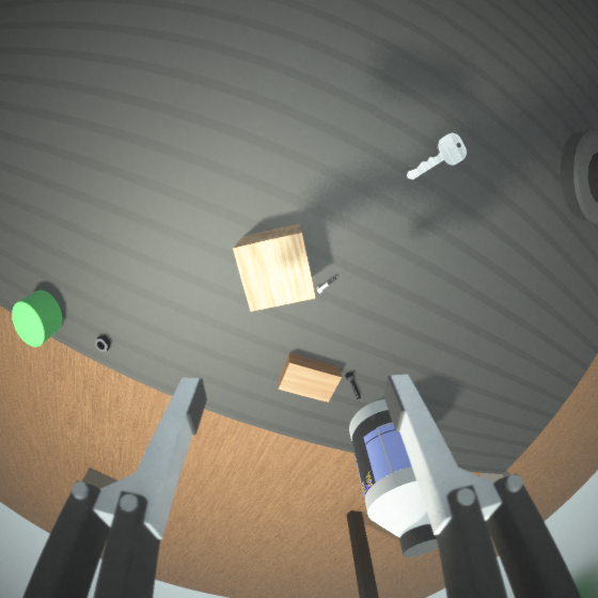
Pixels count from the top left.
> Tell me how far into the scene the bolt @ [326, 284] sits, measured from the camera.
The range from the camera to the bolt @ [326, 284] is 22.0 cm.
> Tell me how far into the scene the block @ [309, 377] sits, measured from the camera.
The range from the camera to the block @ [309, 377] is 23.5 cm.
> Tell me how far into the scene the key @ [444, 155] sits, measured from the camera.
The range from the camera to the key @ [444, 155] is 18.8 cm.
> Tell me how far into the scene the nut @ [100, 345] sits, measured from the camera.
The range from the camera to the nut @ [100, 345] is 23.4 cm.
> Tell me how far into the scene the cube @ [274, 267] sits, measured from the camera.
The range from the camera to the cube @ [274, 267] is 17.7 cm.
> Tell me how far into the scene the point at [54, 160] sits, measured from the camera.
The range from the camera to the point at [54, 160] is 17.7 cm.
